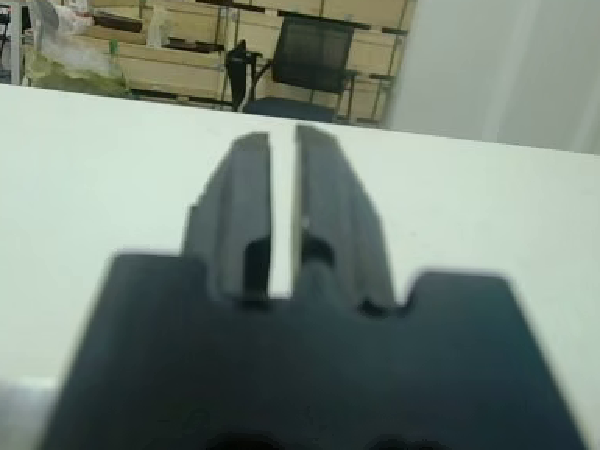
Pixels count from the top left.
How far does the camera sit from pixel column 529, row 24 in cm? 245
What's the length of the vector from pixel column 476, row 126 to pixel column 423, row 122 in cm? 30
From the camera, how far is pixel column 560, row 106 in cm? 254
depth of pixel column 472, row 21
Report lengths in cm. 256
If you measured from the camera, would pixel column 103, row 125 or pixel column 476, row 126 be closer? pixel column 103, row 125
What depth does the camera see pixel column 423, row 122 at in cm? 279
